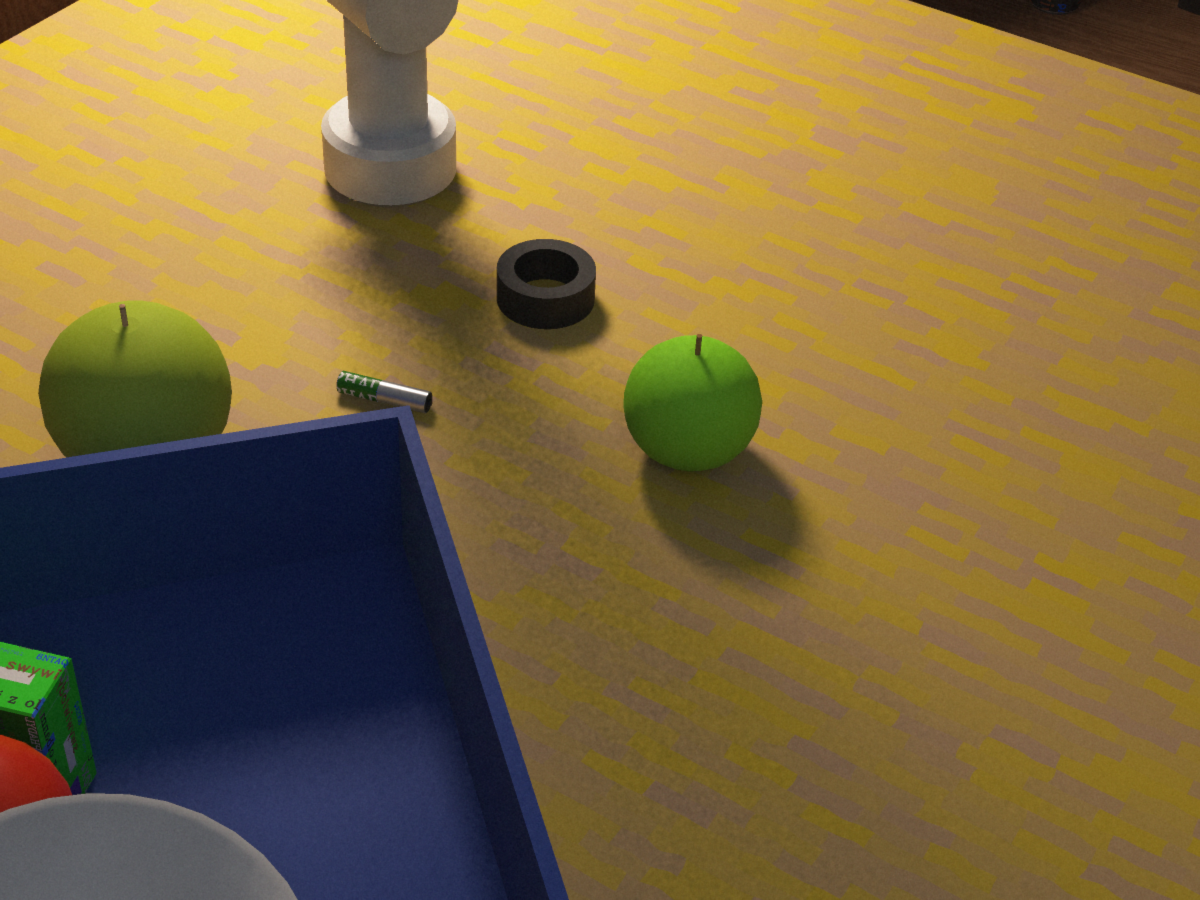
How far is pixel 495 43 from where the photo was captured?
1114 mm

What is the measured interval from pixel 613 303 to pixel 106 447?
10.71 inches

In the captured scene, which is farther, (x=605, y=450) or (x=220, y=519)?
(x=605, y=450)

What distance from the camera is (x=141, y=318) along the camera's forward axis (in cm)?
78.7

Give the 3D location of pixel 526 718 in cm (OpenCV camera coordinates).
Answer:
(-2.9, 10.5, 73.1)

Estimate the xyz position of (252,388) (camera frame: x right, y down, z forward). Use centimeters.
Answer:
(-16.2, -2.9, 87.1)

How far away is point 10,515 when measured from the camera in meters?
0.724

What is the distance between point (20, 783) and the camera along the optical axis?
23.77 inches

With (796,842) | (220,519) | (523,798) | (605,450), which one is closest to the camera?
(523,798)

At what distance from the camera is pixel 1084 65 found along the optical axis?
112.4 centimetres

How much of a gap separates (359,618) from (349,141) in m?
0.307

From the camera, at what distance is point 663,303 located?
0.932 m

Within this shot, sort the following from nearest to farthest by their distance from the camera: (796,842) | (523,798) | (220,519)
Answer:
(523,798) < (796,842) < (220,519)

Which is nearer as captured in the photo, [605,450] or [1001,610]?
[1001,610]

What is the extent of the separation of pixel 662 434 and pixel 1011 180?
1.077ft

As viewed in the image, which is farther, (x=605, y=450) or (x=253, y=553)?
(x=605, y=450)

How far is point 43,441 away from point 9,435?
16mm

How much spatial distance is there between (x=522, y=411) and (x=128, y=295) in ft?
0.692

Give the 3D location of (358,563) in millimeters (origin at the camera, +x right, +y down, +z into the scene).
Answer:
(-102, 48, 785)

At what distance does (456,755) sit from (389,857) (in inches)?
2.05

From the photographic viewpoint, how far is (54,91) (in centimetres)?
105.4

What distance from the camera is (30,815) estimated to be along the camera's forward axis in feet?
1.947

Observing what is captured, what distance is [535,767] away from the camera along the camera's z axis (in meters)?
0.713
